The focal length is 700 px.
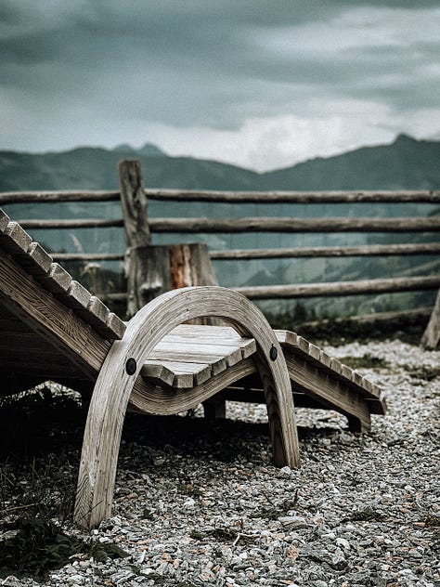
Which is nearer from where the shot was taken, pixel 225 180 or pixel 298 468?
pixel 298 468

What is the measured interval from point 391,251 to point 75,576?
6.84m

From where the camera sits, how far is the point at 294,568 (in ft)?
6.82

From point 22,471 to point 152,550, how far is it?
2.83ft

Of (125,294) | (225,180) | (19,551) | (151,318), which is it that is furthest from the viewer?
(225,180)

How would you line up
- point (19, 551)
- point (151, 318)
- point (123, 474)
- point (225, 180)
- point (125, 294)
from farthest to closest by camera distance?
1. point (225, 180)
2. point (125, 294)
3. point (123, 474)
4. point (151, 318)
5. point (19, 551)

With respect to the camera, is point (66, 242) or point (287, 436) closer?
point (287, 436)

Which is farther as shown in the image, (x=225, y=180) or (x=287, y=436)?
(x=225, y=180)

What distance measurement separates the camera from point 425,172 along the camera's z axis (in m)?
14.1

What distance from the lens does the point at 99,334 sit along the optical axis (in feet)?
7.79

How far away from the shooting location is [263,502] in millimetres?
2670

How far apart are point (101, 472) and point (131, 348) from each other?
1.36ft

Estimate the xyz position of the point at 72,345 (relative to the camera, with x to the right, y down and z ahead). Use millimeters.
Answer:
(-477, 170, 2279)

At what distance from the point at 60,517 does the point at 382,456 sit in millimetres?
1725

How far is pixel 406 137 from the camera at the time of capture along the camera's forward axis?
1458 cm

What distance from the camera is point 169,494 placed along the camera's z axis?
2.73 m

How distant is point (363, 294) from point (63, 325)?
20.2 ft

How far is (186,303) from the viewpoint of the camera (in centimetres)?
262

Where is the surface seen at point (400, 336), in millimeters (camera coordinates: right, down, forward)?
(1962, 469, 7645)

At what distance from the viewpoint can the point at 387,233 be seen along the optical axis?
8.58 m

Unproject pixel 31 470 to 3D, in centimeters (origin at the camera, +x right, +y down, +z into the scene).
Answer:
(-76, 71, 283)

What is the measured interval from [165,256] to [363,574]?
355 cm

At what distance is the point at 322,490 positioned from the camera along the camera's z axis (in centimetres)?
284
